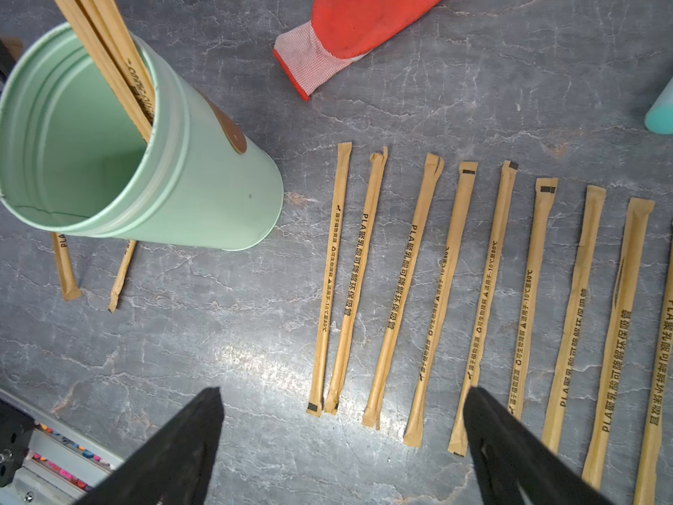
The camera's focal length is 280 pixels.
Where is the pale mint-green storage container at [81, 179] left-right relative to the gripper fingers, and how far? Answer in mm. Reply in plain English.
About 163mm left, I think.
In the direction the fingers point, how far is the pale mint-green storage container ahead of the jaws? Answer in mm. Reply in plain English.
Close to 111mm.
